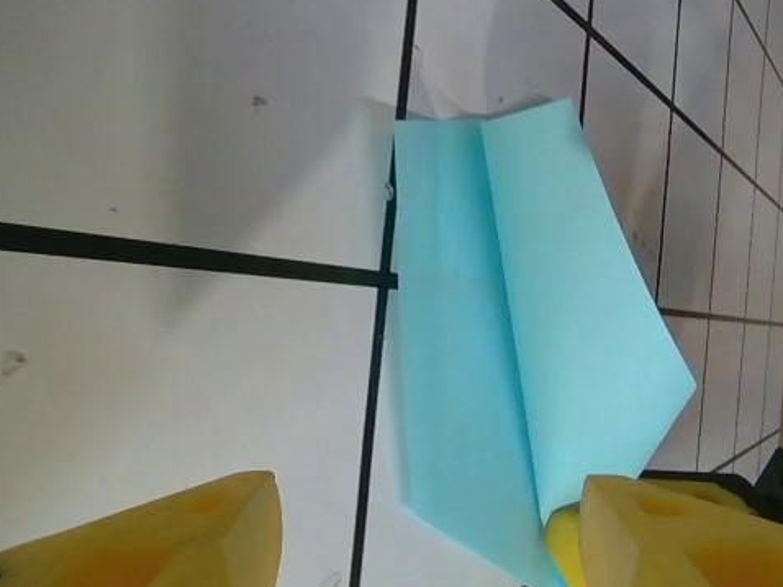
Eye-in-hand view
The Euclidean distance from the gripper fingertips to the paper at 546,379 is 10.9 cm.
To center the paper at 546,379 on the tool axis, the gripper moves 3.7 cm to the right and 4.5 cm down.
